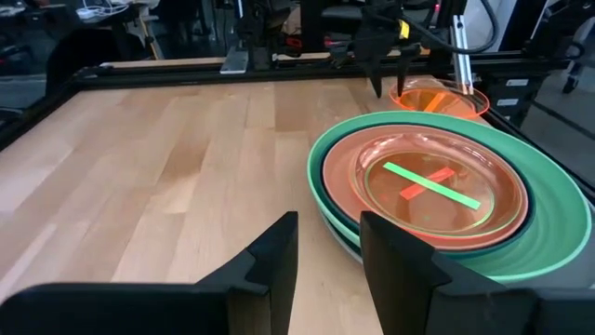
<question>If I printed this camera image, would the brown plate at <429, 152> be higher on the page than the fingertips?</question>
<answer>Yes.</answer>
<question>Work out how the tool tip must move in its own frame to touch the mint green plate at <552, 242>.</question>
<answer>The hand-frame displacement from the fingertips to the mint green plate at <552, 242> is 0.205 meters to the right, 0.089 meters down and 0.122 meters forward.</answer>
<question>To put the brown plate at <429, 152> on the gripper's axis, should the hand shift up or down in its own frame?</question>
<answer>For pointing at the brown plate at <429, 152>, the required vertical shift in the gripper's frame is down.</answer>
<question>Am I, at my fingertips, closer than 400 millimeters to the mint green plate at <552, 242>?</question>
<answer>Yes</answer>
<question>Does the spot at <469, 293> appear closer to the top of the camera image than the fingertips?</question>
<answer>No.</answer>
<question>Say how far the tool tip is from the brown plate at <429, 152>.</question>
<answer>Measured from the fingertips, the brown plate at <429, 152> is 0.271 meters away.</answer>
